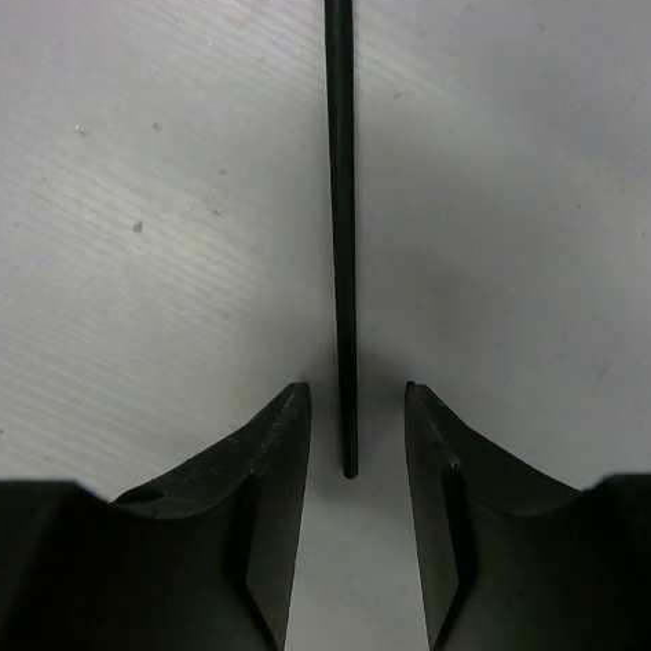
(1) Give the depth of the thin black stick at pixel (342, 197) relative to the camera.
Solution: About 131 mm
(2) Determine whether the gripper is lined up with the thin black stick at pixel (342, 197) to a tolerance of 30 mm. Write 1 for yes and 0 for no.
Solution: 0
